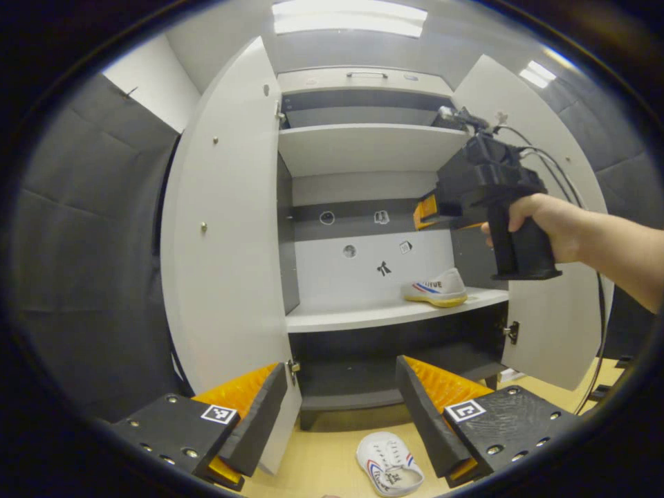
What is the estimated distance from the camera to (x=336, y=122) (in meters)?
0.613

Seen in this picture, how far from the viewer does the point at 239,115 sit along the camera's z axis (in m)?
0.222

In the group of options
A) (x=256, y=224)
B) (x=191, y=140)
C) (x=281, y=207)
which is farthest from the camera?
(x=281, y=207)

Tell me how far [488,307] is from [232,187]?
613 mm

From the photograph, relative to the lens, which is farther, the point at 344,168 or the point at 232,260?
the point at 344,168

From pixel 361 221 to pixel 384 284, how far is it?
0.725 feet

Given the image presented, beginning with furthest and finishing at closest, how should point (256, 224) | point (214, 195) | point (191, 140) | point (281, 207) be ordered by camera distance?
point (281, 207) > point (256, 224) > point (214, 195) > point (191, 140)

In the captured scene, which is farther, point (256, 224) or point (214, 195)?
point (256, 224)

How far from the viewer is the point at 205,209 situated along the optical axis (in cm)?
16.5

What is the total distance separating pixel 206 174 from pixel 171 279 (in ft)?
0.353

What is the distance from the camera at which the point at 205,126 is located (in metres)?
0.149

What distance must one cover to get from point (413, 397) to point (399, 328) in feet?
1.828

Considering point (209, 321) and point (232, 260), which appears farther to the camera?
point (232, 260)

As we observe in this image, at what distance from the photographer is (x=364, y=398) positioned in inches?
13.76

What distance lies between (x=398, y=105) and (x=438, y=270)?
60.7cm

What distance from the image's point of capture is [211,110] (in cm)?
15.1

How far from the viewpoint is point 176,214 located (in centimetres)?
12.4

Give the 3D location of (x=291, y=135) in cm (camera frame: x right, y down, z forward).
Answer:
(-9.7, -30.1, 45.0)

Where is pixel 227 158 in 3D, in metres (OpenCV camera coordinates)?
(-0.115, -0.112, 0.205)

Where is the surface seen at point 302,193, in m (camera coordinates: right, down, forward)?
(-0.090, -0.192, 0.650)

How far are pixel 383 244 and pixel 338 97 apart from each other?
1.709ft

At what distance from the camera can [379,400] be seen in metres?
0.337

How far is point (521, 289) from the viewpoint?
31.6 cm
